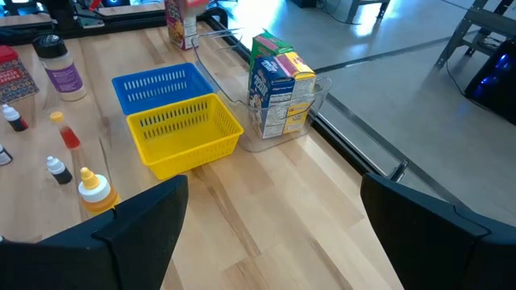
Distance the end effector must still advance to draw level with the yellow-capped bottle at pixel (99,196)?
13.9 cm.
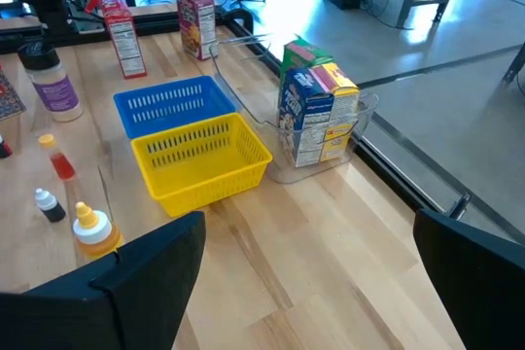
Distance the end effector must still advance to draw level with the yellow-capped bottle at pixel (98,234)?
14.0 cm.
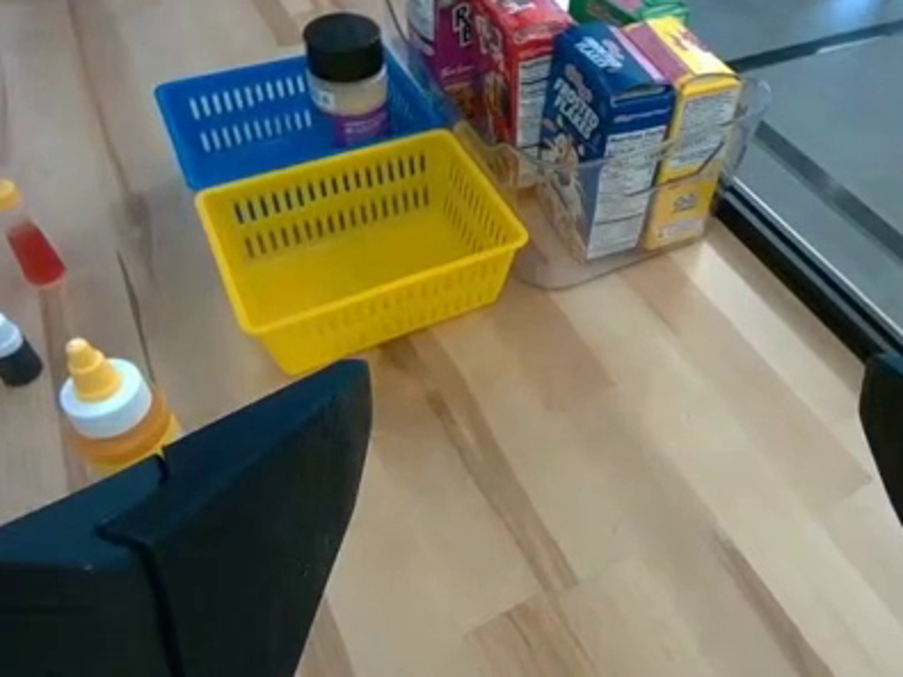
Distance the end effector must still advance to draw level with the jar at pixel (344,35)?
34.8 cm.
